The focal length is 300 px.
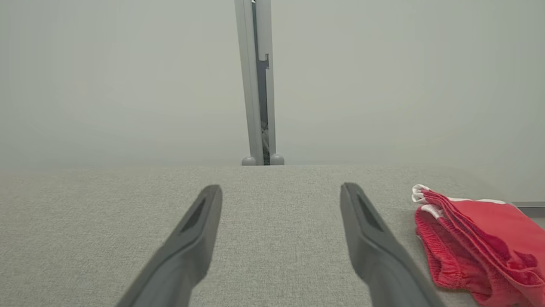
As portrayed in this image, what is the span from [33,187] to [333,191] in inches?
18.37

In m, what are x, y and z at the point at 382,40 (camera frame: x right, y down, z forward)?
(0.247, -0.253, 0.668)

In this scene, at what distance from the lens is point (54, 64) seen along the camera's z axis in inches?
27.86

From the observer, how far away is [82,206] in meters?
0.401

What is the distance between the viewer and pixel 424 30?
653mm

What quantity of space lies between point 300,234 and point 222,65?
500 mm

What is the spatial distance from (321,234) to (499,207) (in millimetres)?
216

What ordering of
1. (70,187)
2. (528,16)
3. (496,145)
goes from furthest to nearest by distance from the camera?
(496,145)
(528,16)
(70,187)

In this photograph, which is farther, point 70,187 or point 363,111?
point 363,111

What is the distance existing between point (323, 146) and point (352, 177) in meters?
0.345

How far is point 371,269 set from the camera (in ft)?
0.257

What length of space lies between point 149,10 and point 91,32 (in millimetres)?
146

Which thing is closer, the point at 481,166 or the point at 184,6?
the point at 184,6

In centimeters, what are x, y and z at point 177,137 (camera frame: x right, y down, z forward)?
(-25.0, -4.0, 79.0)

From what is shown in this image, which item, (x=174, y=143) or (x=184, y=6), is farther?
(x=174, y=143)

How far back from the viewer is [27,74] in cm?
71.8

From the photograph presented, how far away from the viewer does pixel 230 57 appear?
2.290 ft

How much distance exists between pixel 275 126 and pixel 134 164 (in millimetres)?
405

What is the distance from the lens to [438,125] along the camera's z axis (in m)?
0.751

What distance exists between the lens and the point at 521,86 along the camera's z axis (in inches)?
27.25

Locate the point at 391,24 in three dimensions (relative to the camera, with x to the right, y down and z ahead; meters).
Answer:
(0.261, -0.283, 0.652)

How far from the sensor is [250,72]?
0.716 meters

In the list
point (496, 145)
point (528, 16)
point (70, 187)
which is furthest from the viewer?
point (496, 145)
